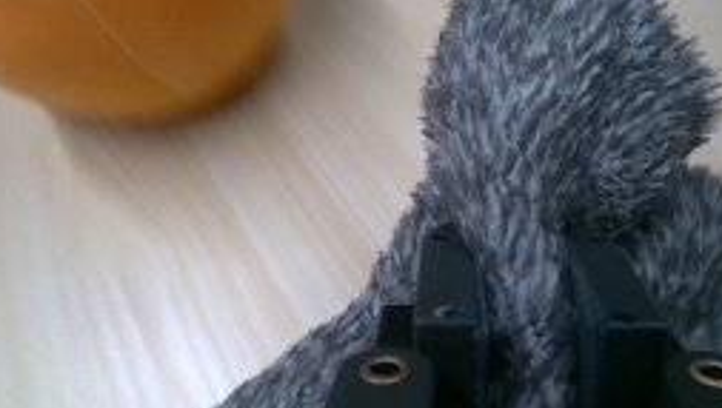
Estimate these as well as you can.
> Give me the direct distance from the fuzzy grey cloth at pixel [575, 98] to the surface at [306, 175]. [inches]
5.1 inches
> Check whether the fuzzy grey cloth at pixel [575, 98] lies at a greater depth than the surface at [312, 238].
No
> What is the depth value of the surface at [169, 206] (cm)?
21.3 centimeters
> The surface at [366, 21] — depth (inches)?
10.0 inches
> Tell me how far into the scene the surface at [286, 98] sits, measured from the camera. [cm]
23.5 centimeters
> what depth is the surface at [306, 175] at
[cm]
21.0 centimeters
